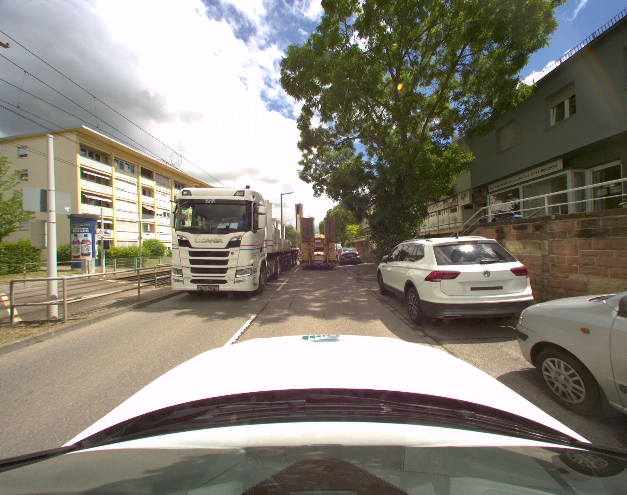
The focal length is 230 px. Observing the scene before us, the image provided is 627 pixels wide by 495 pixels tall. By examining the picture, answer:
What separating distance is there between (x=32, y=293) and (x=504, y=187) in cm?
2171

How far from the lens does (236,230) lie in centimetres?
695

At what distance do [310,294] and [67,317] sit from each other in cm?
566

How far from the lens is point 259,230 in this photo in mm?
7553

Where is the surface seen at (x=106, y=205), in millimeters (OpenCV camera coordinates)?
(-26321, -5004, 29146)

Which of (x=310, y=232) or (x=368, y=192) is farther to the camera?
(x=310, y=232)

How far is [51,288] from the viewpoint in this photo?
5131 millimetres

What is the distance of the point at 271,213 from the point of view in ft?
32.4

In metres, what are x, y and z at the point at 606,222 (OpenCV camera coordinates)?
(4.52, -0.36, 3.68)

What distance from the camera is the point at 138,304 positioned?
6075mm

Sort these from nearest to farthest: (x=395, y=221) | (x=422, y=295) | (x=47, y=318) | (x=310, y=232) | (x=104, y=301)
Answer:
1. (x=422, y=295)
2. (x=47, y=318)
3. (x=104, y=301)
4. (x=395, y=221)
5. (x=310, y=232)

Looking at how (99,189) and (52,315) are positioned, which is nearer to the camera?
(52,315)

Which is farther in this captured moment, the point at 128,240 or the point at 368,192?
the point at 128,240

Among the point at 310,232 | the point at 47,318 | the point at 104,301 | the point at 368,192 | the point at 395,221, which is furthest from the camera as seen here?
the point at 310,232

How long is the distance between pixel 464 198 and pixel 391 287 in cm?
1243

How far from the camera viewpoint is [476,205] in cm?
1535

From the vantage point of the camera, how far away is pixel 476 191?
585 inches

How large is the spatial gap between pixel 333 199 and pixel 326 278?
633 centimetres

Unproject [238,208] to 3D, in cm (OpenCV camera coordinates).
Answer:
(-303, -140, 893)

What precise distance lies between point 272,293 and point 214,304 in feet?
6.37

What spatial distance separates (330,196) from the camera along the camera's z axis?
15.3m

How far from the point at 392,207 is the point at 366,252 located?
31.9ft

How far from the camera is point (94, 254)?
17281 mm
